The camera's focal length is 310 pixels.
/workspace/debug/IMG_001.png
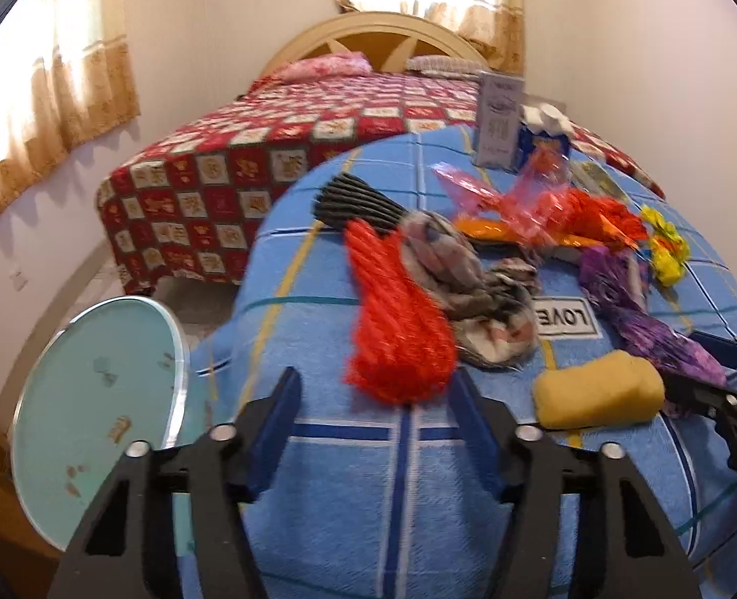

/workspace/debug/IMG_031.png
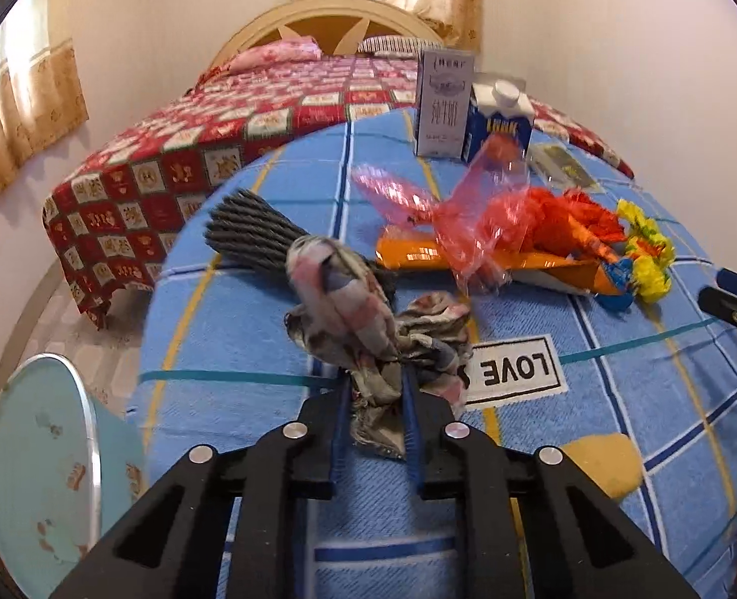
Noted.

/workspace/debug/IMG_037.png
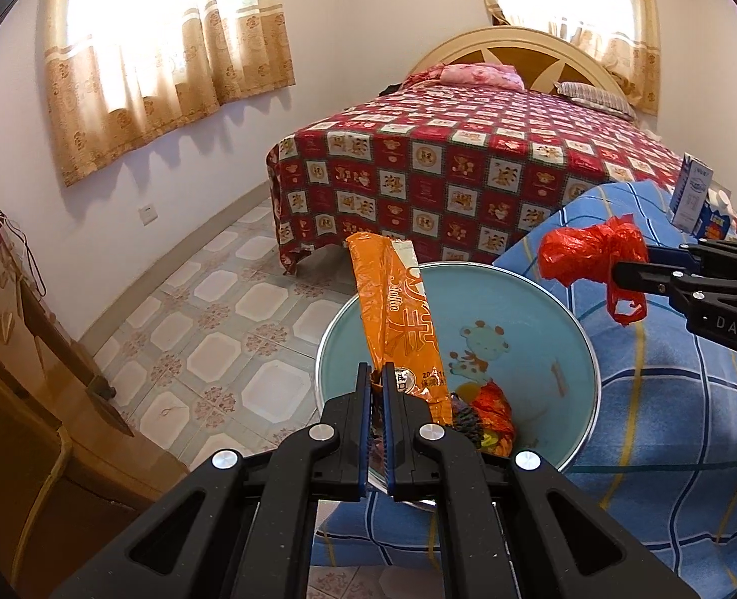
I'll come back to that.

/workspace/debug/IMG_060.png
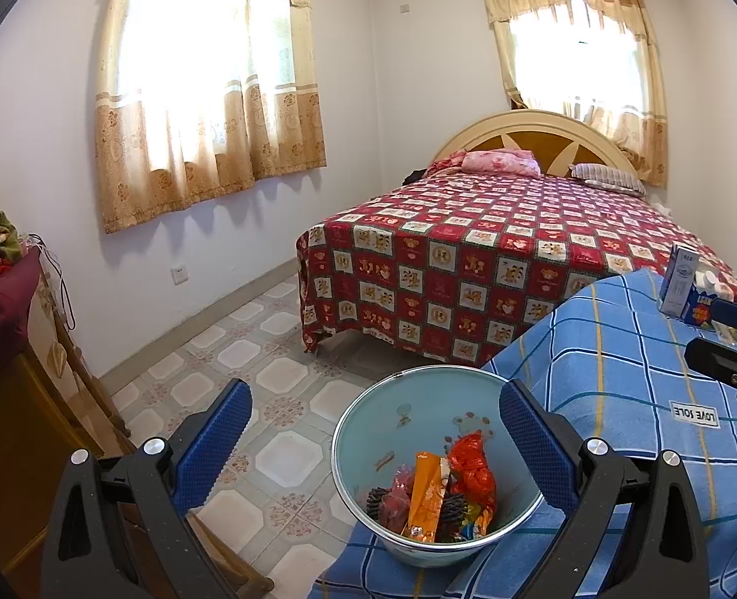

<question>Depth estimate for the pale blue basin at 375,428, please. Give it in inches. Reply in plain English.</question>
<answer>Maybe 13.8 inches.</answer>
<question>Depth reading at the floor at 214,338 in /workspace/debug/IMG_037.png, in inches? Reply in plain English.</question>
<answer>It's about 41.4 inches away.</answer>
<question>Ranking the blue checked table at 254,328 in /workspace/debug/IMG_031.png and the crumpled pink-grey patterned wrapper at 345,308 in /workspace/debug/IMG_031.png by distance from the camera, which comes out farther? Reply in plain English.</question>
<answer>I'd go with the blue checked table.</answer>
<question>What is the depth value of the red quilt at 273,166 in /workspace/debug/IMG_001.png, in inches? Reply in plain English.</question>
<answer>24.0 inches or so.</answer>
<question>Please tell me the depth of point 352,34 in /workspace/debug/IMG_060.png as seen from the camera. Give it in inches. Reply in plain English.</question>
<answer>Close to 78.2 inches.</answer>
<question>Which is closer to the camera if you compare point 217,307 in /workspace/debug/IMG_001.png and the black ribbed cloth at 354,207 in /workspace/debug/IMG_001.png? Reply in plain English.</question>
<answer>The black ribbed cloth at 354,207 in /workspace/debug/IMG_001.png is nearer.</answer>
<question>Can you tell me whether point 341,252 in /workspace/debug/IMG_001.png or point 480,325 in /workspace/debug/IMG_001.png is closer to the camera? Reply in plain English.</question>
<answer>Going with point 480,325 in /workspace/debug/IMG_001.png.</answer>
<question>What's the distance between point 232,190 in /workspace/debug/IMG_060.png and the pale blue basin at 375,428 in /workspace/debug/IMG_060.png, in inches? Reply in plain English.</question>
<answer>Just about 60.4 inches.</answer>
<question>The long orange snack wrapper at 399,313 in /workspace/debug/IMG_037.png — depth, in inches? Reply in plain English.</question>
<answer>6.2 inches from the camera.</answer>
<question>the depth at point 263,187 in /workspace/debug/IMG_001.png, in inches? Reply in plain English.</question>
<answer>25.6 inches, roughly.</answer>
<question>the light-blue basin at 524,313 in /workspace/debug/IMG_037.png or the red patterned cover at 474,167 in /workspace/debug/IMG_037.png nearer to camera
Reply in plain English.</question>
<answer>Pretty sure it's the light-blue basin.</answer>
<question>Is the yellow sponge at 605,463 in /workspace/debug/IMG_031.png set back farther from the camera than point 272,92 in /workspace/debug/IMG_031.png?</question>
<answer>Nope</answer>
